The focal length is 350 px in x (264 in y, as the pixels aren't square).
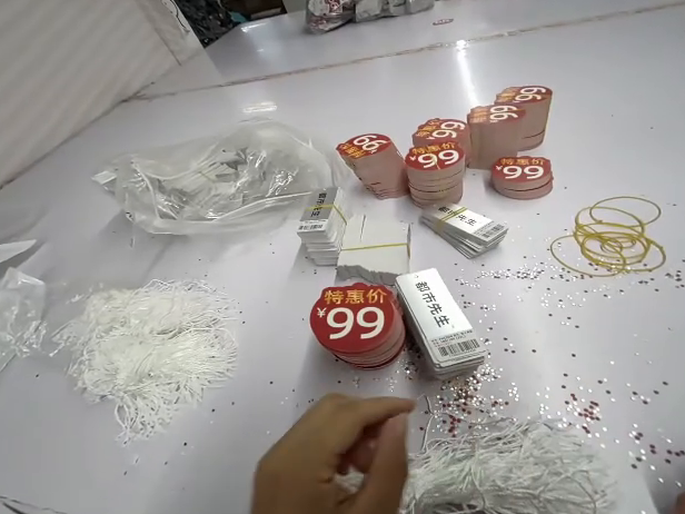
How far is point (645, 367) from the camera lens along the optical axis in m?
0.27

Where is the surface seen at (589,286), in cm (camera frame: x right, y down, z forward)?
(22.5, 3.5, 31.9)

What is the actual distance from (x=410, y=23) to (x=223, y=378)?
4.864 feet

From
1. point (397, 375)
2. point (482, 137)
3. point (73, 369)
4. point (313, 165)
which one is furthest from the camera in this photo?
point (313, 165)

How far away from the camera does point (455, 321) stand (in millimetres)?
261

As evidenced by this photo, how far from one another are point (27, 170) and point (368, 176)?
1.02m

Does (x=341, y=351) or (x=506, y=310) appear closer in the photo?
(x=341, y=351)

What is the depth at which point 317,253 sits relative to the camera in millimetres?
395

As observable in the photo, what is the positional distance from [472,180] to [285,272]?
29.2 cm

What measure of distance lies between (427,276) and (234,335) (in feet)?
0.72

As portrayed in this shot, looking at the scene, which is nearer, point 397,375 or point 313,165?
point 397,375

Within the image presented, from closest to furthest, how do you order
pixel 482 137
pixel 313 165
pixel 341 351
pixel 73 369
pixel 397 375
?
pixel 341 351 < pixel 397 375 < pixel 73 369 < pixel 482 137 < pixel 313 165

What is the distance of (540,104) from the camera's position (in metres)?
0.41

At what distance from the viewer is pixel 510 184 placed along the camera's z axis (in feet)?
1.29

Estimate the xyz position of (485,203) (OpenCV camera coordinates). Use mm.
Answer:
(176, -87, 419)

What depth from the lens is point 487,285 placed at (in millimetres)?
342

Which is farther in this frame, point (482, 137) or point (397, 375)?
point (482, 137)

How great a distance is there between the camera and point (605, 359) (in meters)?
0.28

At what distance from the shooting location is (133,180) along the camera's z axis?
37.9cm

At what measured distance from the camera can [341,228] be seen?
394 millimetres

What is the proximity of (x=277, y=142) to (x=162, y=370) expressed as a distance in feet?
1.21

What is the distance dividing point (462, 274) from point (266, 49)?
10.123ft

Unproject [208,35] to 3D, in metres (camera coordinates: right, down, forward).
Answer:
(-0.899, -1.957, 2.148)
